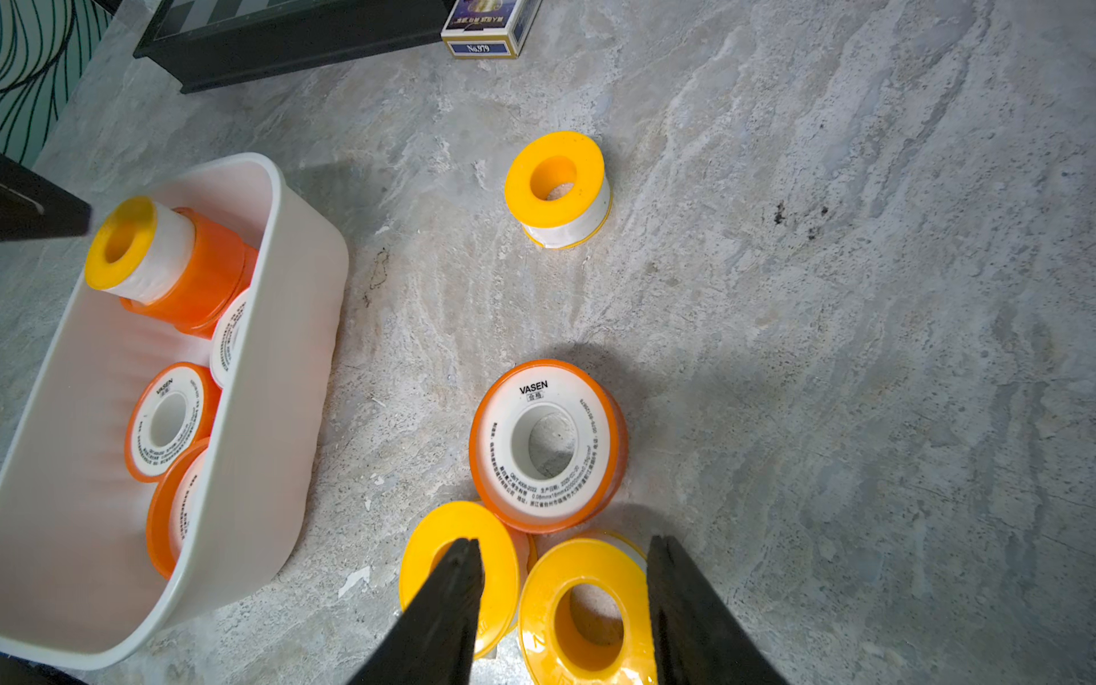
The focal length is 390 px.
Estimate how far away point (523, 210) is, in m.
0.206
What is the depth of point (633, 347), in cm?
19.1
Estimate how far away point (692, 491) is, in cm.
16.6
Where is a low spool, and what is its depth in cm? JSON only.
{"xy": [458, 519], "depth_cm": 16.7}
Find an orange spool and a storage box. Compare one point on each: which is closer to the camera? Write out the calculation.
Orange spool: at (218, 269), depth ≈ 23.8 cm
Storage box: at (485, 29), depth ≈ 26.4 cm
Depths: 23.8 < 26.4
Closer: orange spool
